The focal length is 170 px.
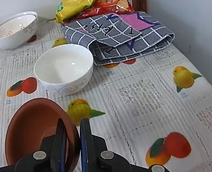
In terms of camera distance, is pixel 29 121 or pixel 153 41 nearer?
pixel 29 121

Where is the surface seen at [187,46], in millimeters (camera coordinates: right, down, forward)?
(297, -137, 531)

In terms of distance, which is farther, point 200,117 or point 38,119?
point 200,117

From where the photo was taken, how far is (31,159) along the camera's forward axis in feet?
0.23

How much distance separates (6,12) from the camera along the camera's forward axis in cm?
52.4

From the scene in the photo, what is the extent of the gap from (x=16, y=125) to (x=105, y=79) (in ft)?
0.84

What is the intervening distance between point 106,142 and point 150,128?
3.15 inches

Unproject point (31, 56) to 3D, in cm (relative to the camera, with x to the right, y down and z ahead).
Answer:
(-21.7, -8.6, 44.1)

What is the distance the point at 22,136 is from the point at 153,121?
0.746 ft

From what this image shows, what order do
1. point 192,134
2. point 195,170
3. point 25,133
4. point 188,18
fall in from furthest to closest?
point 188,18 > point 192,134 > point 195,170 > point 25,133

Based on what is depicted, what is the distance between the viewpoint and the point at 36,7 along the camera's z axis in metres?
0.57

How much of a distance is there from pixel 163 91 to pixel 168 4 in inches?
15.33

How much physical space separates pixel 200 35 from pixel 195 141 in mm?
353

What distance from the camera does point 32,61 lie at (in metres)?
0.42

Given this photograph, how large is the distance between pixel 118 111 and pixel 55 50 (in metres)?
0.19

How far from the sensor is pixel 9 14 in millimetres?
534

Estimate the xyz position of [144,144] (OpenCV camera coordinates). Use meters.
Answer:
(0.067, 0.097, 0.259)

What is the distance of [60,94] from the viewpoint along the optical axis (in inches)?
12.30

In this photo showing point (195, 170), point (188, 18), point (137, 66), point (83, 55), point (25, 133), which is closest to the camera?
point (25, 133)

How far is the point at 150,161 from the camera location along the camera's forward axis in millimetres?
240

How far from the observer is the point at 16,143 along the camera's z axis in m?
0.12

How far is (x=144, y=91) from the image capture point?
0.33 metres

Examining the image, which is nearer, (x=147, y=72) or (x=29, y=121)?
(x=29, y=121)
